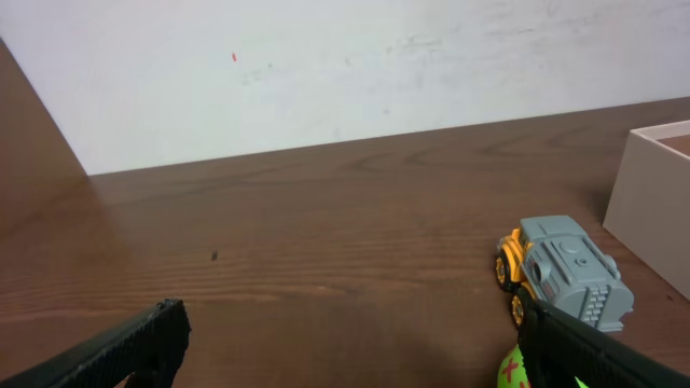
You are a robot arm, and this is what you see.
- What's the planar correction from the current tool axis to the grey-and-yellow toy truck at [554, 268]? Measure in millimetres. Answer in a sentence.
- In the gripper's own frame, pointing the fingers straight at the grey-and-yellow toy truck at [554, 268] calls for a shift of 135 millimetres to the right and 71 millimetres down.
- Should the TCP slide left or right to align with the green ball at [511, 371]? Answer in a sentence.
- To grasp the green ball at [511, 371], the jaws have to slide right.
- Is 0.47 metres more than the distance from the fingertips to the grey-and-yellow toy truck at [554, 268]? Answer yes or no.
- yes
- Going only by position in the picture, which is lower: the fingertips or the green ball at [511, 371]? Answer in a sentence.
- In the picture, the green ball at [511, 371] appears lower than the fingertips.
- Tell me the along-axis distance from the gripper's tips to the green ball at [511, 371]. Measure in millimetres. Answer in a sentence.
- Moving straight along its axis, the tool tip reaches the level of the green ball at [511, 371] after 67 millimetres.
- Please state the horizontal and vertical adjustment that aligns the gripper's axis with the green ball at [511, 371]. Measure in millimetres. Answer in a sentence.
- The sideways and vertical offset from the gripper's axis to the green ball at [511, 371] is 97 millimetres to the right and 111 millimetres down.
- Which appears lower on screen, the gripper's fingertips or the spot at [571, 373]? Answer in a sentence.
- In the photo, the spot at [571, 373] appears lower than the gripper's fingertips.
